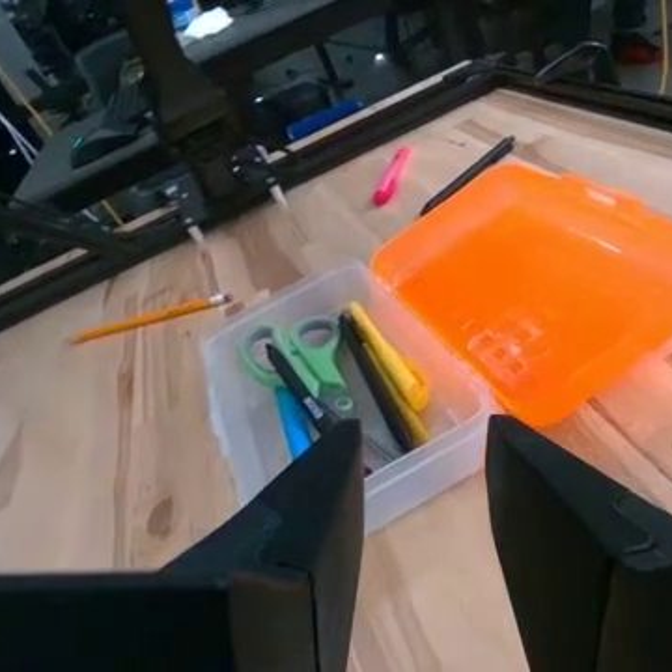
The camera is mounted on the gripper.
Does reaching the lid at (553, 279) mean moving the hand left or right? Right, as far as I can tell.
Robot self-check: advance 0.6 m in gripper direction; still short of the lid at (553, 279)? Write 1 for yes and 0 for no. 0
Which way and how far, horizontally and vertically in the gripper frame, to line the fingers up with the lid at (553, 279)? Move the gripper 0.110 m to the right and 0.047 m down.
